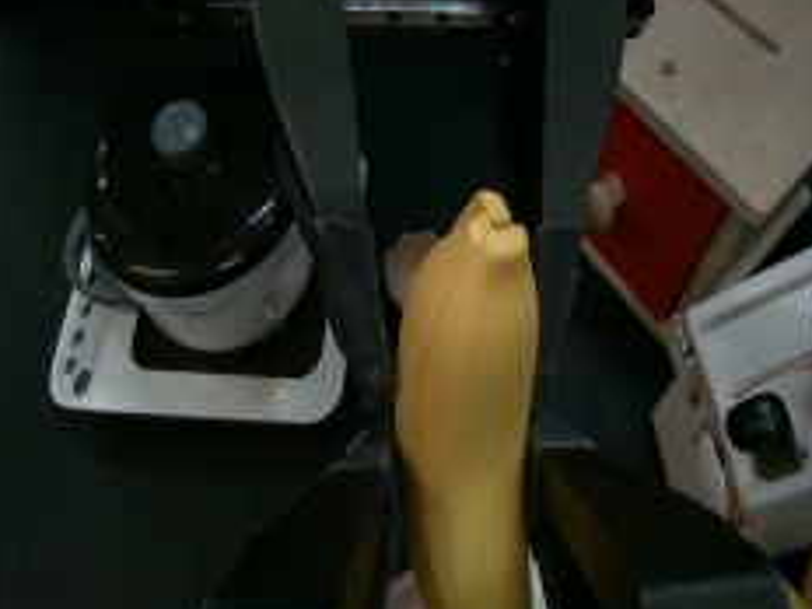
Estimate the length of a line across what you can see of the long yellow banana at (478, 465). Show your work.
True span ≈ 2.5 cm
Opposite edges: (404, 465), (519, 465)
Span in pixels = 519 - 404 = 115 px
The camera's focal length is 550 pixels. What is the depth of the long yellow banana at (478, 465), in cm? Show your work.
Distance = focal length × true span / span in pixels = 550 × 2.5 / 115 = 12.0 cm
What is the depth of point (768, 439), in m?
0.17
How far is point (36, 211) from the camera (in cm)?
37.8
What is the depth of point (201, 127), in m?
0.26
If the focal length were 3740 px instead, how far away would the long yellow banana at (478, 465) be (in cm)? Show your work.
Distance = focal length × true span / span in pixels = 3740 × 2.5 / 115 = 81.3 cm
